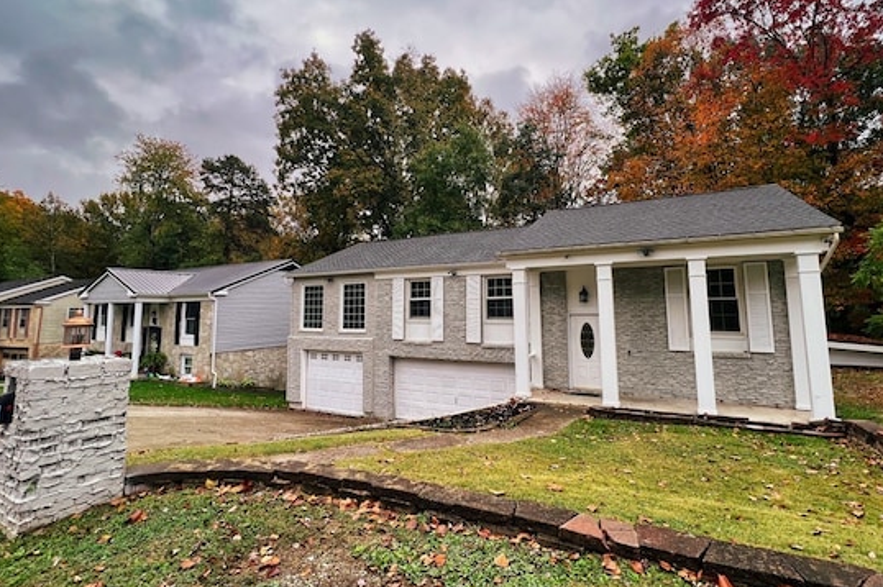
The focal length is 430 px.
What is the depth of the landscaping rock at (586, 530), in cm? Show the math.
Edges: (558, 528), (606, 542)
Physical size ≈ 32.3 cm
Apparent size = sqrt((606 - 558)^2 + (542 - 528)^2) = 50 px
Depth = focal length * physical size / apparent size = 430 * 32.3 / 50 = 277.8 cm
